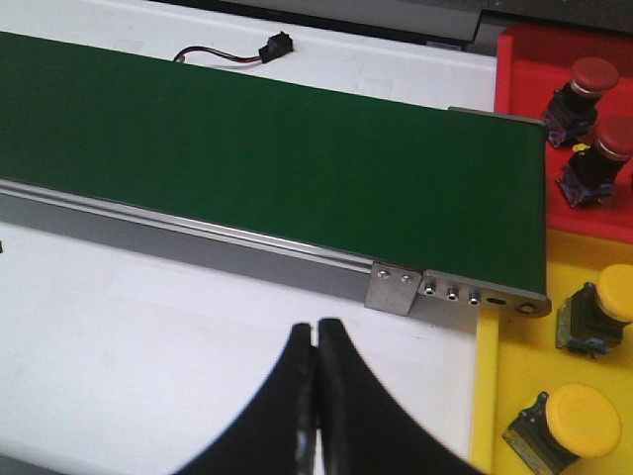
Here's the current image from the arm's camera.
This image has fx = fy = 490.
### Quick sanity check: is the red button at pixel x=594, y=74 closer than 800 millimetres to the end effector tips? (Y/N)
Y

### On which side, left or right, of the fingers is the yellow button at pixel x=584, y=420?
right

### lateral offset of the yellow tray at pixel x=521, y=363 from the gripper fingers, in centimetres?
right 14.4 centimetres

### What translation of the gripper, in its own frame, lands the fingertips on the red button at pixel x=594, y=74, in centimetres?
right 22.6 centimetres, up 4.6 centimetres and forward 32.5 centimetres

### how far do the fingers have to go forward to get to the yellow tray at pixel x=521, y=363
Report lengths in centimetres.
19.7 centimetres

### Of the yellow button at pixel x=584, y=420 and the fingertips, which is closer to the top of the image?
the fingertips

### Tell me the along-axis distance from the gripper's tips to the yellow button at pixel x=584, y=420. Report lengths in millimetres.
109 millimetres

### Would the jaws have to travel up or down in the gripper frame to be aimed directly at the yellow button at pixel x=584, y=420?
down

